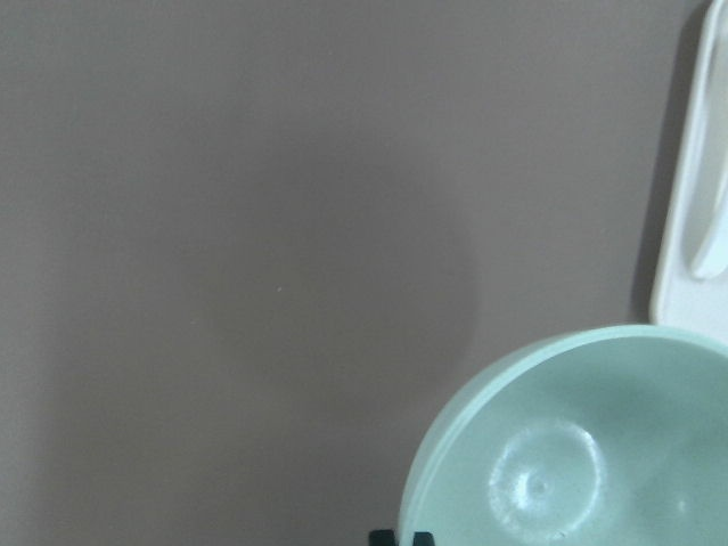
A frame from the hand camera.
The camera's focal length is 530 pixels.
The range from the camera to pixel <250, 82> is 0.281 meters.
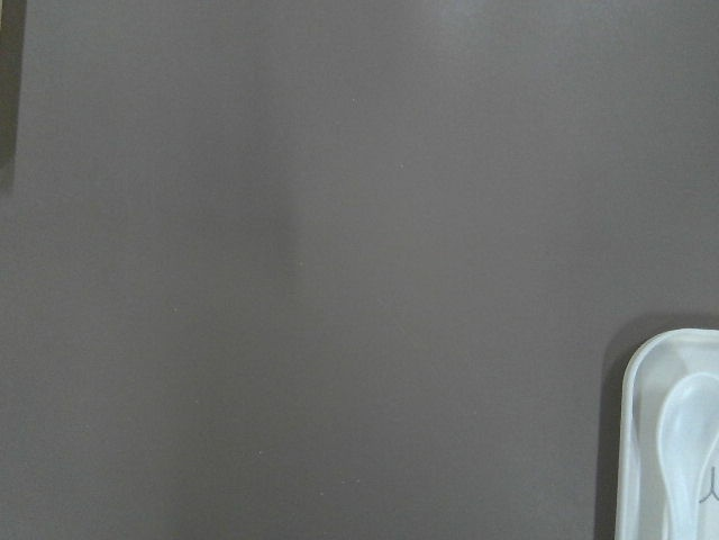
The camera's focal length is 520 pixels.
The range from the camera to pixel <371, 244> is 0.294 meters.
